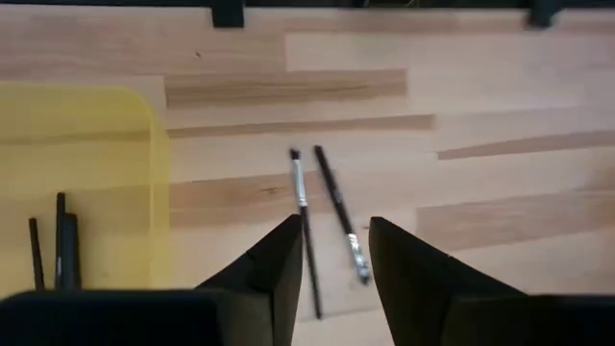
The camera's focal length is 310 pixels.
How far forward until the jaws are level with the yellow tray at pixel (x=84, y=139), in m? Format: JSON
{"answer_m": 0.139}
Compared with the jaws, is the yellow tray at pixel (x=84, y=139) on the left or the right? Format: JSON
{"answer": "left"}
